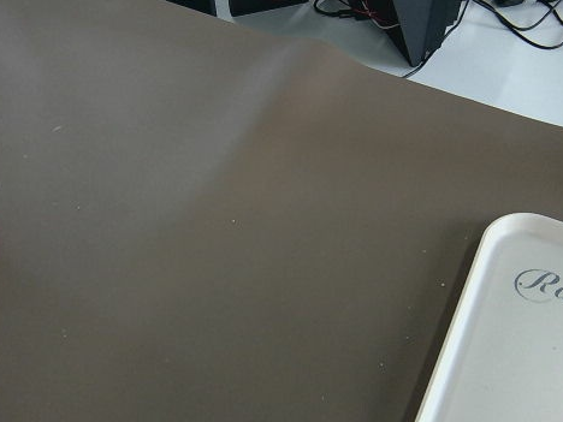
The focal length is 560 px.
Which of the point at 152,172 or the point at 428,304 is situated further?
the point at 152,172

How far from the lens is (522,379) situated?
12.90 inches

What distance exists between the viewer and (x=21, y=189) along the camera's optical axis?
1.446ft

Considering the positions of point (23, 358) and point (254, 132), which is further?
point (254, 132)

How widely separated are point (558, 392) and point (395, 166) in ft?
0.644

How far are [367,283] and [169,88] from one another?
0.264 m

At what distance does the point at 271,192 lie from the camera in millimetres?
427

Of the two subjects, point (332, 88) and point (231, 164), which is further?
point (332, 88)

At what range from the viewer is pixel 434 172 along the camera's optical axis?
432mm

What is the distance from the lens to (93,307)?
0.374 meters

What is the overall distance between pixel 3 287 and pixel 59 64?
0.811ft

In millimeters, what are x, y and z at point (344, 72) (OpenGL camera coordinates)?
(58, 127, -507)

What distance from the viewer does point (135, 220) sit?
16.41 inches

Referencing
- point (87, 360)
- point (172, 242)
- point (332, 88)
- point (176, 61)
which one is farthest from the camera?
point (176, 61)

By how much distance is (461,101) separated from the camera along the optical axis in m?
0.479

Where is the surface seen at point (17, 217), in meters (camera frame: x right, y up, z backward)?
(-0.199, -0.005, -0.424)

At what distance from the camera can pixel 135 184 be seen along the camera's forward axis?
17.27 inches

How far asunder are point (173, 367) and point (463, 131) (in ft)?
0.961

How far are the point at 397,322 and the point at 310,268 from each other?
6.9cm

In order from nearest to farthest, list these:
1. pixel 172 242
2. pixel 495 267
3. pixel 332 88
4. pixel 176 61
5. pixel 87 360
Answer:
pixel 87 360 < pixel 495 267 < pixel 172 242 < pixel 332 88 < pixel 176 61

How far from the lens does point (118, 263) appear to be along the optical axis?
1.291ft

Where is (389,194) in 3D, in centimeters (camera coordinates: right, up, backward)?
(8.2, 1.3, -42.1)

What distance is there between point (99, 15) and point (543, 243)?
48.3 cm
